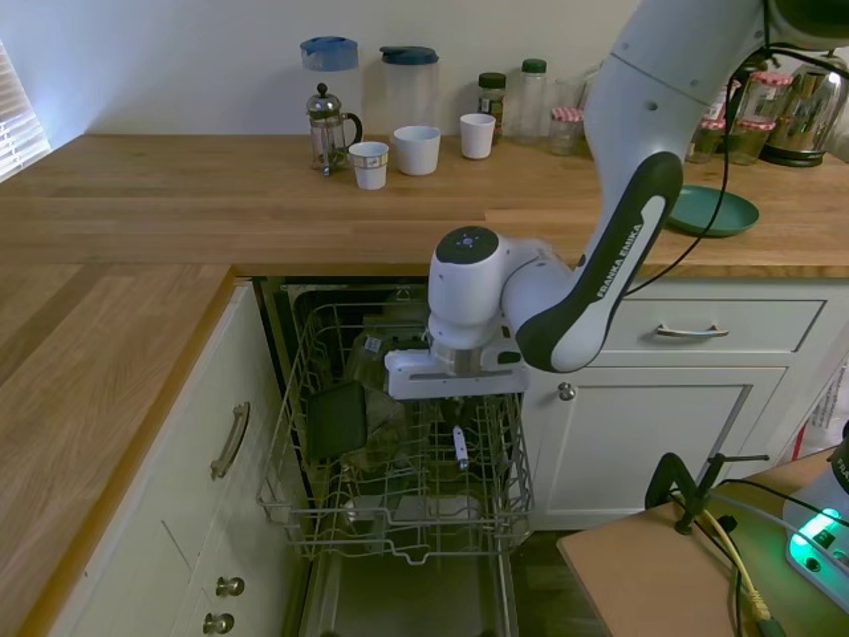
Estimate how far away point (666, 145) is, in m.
0.467
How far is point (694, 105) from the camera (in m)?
0.465
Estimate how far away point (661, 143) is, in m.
0.466
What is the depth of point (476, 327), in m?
0.627
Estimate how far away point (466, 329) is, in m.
0.628
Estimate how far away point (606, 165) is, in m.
0.481
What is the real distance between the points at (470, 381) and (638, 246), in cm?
31.0
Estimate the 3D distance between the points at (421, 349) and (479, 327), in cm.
10.1
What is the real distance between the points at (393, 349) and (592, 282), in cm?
28.9
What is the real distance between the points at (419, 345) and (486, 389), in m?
0.122
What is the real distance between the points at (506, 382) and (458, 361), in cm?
10.7
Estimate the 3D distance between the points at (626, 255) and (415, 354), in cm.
30.7
